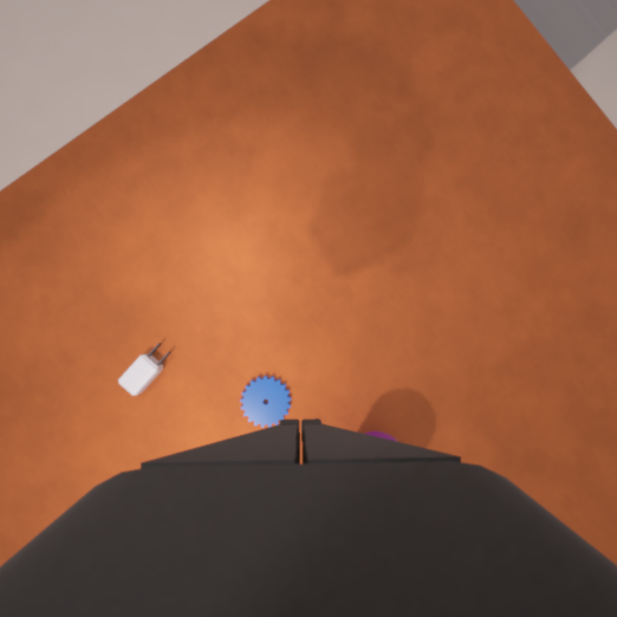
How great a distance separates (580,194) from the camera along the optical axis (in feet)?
1.190

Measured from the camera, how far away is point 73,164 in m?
0.331

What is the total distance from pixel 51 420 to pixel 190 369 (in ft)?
0.475

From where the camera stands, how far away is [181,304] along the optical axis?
33.3 centimetres

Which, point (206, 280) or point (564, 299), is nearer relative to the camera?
point (206, 280)

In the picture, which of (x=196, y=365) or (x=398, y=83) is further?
(x=398, y=83)

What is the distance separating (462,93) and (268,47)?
0.214 metres

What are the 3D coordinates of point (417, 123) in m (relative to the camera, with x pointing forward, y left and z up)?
(0.354, -0.117, 0.198)

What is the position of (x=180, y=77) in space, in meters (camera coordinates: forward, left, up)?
(0.340, 0.136, 0.243)

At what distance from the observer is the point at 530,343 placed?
1.162ft

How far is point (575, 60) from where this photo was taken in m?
1.241

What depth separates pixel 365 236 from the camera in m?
0.347

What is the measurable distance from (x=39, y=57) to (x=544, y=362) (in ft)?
5.797

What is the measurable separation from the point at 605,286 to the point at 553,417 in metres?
0.151

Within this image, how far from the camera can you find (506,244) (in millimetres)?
356

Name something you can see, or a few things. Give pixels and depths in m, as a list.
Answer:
- gear [261, 408]: 0.328 m
- charger [142, 372]: 0.312 m

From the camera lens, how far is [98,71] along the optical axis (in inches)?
46.37
